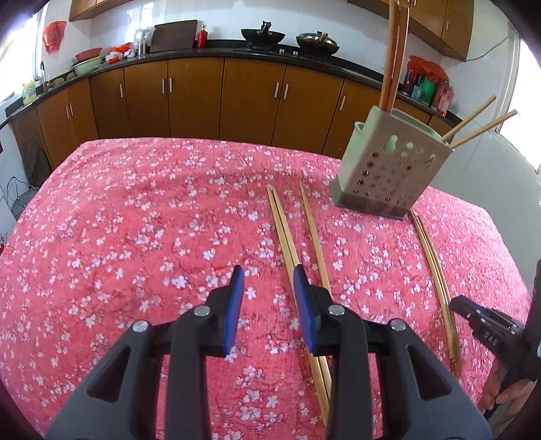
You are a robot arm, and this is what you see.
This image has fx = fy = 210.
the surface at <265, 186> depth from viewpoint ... 277 millimeters
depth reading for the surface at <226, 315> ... 78 millimeters
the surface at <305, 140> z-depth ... 1409 millimeters
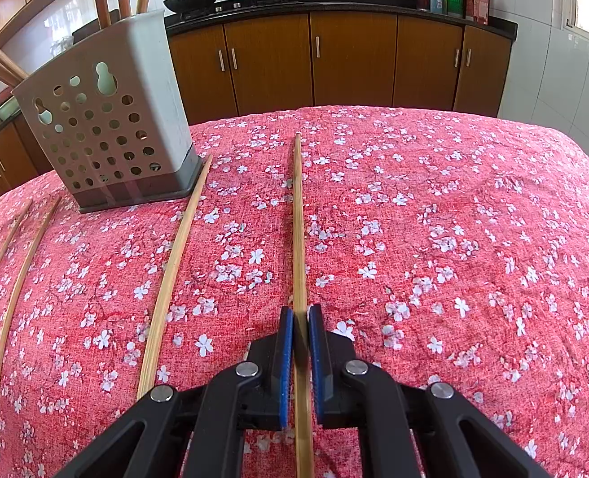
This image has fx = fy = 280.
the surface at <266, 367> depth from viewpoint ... 81 millimeters
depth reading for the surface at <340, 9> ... 914 millimeters
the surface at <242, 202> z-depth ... 193 millimeters
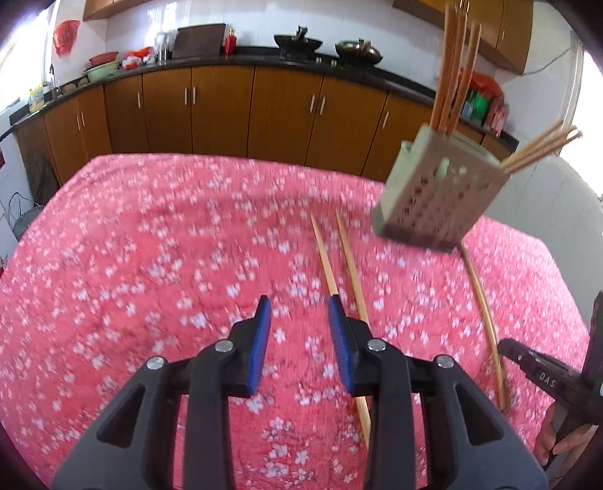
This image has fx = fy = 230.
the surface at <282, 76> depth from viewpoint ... 1021 millimeters
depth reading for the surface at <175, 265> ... 192 millimeters
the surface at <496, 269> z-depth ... 281 millimeters
